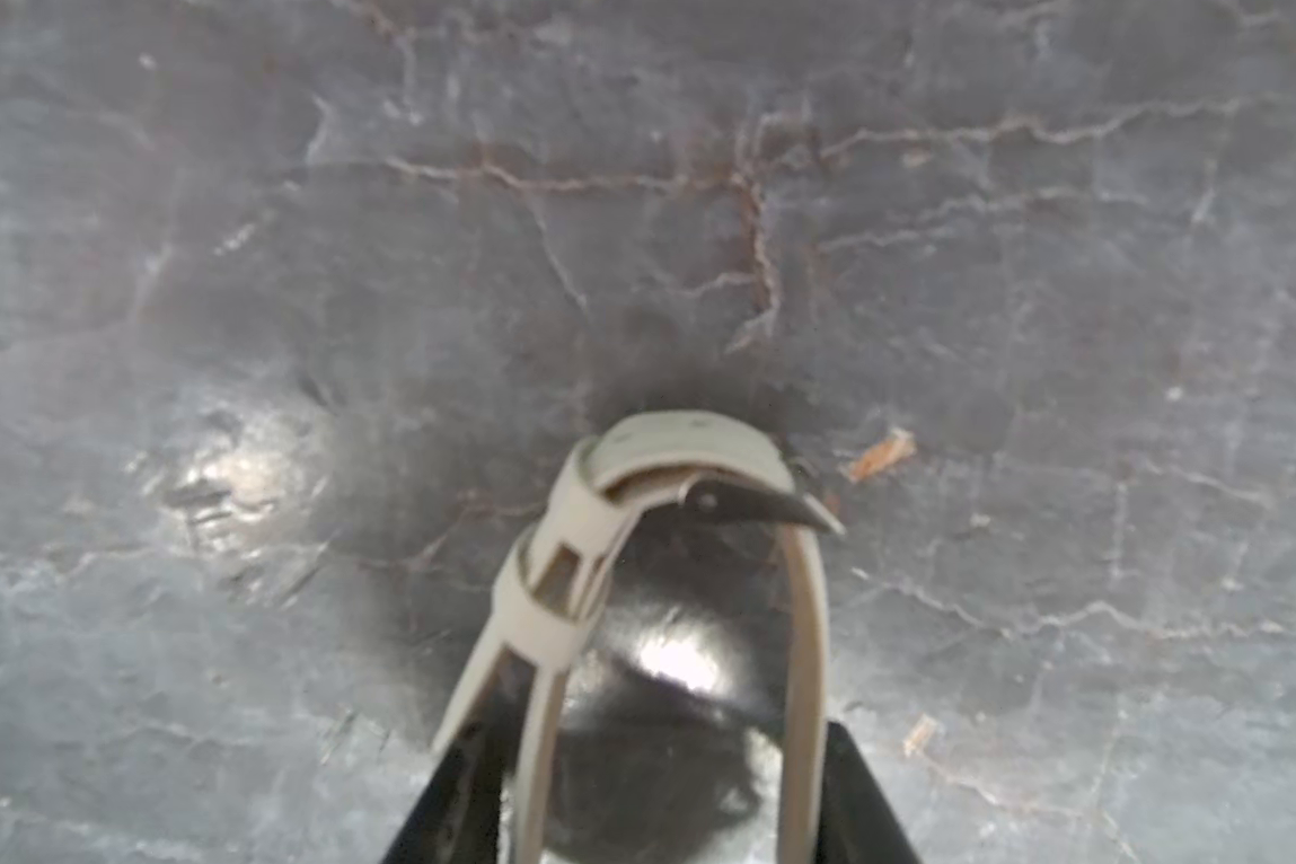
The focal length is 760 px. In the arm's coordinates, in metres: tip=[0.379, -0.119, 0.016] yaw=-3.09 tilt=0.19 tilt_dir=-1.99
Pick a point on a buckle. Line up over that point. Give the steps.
Buckle: at (747, 503)
Going straight down, the gripper lands at: (649, 750)
Gap right in the picture ~ 0.011 m
Gap up in the picture ~ 0.034 m
Picture right, in the arm's axes = (cos(yaw), sin(yaw)) = (cos(-3.09), sin(-3.09)) = (-0.999, -0.052)
Picture up, in the arm's axes = (-sin(yaw), cos(yaw)) = (0.052, -0.999)
Move = gap right * picture right + gap up * picture up = 0.011 * (-0.999, -0.052) + 0.034 * (0.052, -0.999) = (-0.009, -0.035) m
New position = tip + move = (0.379, -0.119) + (-0.009, -0.035) = (0.370, -0.154) m
Distance to move = sqrt((-0.009)**2 + (-0.035)**2) = 0.036 m
Lined up before the move (within 0.02 m)? 0.036 >= 0.02, so no
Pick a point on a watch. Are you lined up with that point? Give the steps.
Watch: at (681, 442)
Going straight down, the gripper lands at: (649, 750)
Gap right in the picture ~ 0.003 m
Gap up in the picture ~ 0.043 m
Picture right, in the arm's axes = (cos(yaw), sin(yaw)) = (cos(-3.09), sin(-3.09)) = (-0.999, -0.052)
Picture up, in the arm's axes = (-sin(yaw), cos(yaw)) = (0.052, -0.999)
Move = gap right * picture right + gap up * picture up = 0.003 * (-0.999, -0.052) + 0.043 * (0.052, -0.999) = (-0.001, -0.043) m
New position = tip + move = (0.379, -0.119) + (-0.001, -0.043) = (0.378, -0.162) m
Distance to move = sqrt((-0.001)**2 + (-0.043)**2) = 0.043 m
Lined up (within 0.02 m)? 0.043 >= 0.02, so no
